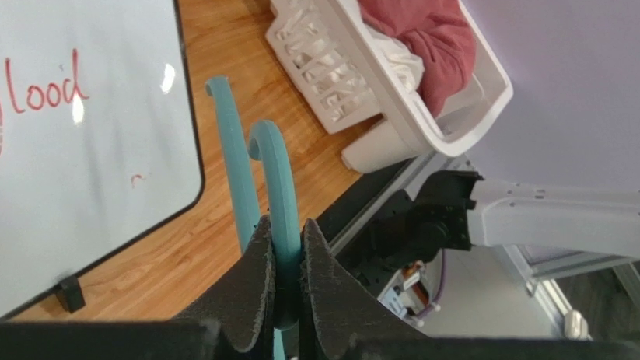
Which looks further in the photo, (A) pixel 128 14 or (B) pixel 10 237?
(A) pixel 128 14

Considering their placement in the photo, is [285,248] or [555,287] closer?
[285,248]

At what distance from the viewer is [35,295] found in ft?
1.158

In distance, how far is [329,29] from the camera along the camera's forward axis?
56.8cm

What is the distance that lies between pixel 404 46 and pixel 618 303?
9.577 ft

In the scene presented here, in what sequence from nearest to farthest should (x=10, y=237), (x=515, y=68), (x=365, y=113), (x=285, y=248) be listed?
(x=285, y=248) < (x=10, y=237) < (x=365, y=113) < (x=515, y=68)

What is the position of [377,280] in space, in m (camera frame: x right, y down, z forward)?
(0.068, 0.121, 0.619)

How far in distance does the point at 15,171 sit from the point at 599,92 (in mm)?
734

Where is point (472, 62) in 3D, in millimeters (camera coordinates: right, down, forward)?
(210, -163, 704)

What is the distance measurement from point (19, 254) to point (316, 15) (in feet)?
1.286

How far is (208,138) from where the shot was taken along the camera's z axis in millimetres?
541

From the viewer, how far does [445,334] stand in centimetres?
68.0

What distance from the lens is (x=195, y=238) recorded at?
0.490m

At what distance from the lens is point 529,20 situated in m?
0.738

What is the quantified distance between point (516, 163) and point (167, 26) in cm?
63.6

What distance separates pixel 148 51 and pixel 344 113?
0.287m

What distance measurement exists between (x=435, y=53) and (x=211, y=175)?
13.27 inches

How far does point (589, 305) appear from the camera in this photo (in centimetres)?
270.5

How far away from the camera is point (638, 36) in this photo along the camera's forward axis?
0.676 meters

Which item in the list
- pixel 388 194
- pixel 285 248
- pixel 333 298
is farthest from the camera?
pixel 388 194

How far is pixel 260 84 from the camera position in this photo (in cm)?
62.0

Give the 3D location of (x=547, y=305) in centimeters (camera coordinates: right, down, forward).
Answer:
(38.6, 21.4, 88.4)
